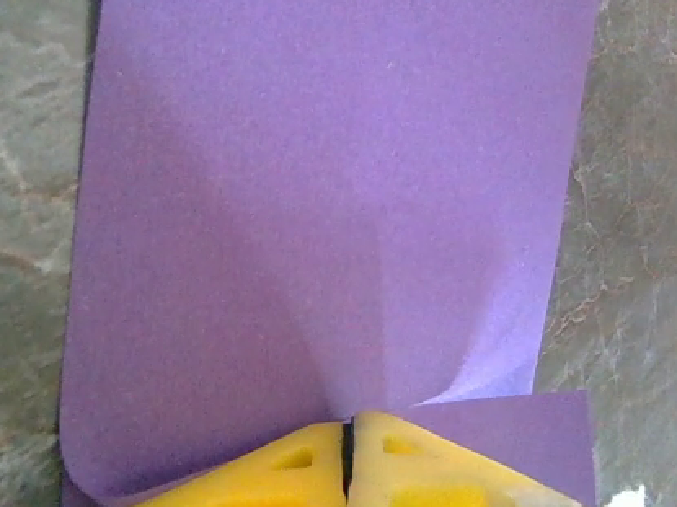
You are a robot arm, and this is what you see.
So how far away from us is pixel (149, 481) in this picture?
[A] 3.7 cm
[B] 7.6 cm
[B]
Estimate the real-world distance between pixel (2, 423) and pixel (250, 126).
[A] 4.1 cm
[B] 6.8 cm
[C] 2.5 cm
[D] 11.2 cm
[A]
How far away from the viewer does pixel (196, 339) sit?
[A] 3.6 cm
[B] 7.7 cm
[B]
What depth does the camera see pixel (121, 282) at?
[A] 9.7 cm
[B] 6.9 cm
[B]
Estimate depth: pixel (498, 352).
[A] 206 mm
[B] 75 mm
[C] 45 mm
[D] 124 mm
[D]
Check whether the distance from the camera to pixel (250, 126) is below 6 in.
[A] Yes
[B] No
[A]
